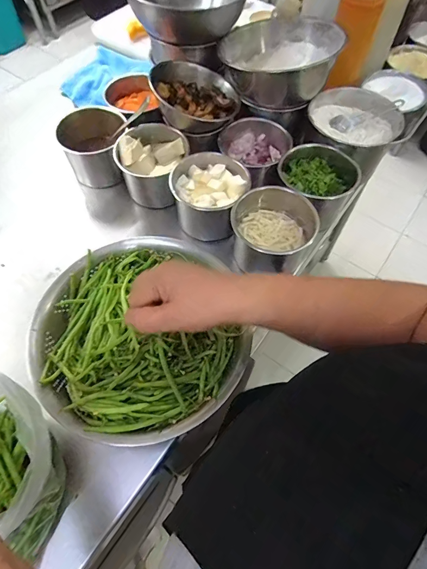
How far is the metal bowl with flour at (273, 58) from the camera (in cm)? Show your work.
Edge pixels: (217, 49), (342, 49)
Physical size ≈ 21.3 cm
Size in the image = 342 - 217 = 125 px
Focal length ≈ 340 px
Depth = focal length * physical size / size in the image = 340 * 21.3 / 125 = 57.9 cm
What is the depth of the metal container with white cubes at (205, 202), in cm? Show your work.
Edge pixels: (210, 152), (210, 242)
Physical size ≈ 14.5 cm
Size in the image = 242 - 152 = 90 px
Depth = focal length * physical size / size in the image = 340 * 14.5 / 90 = 54.8 cm
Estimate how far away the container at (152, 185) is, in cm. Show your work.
Edge pixels: (151, 123), (151, 209)
Physical size ≈ 14.5 cm
Size in the image = 209 - 123 = 86 px
Depth = focal length * physical size / size in the image = 340 * 14.5 / 86 = 57.3 cm
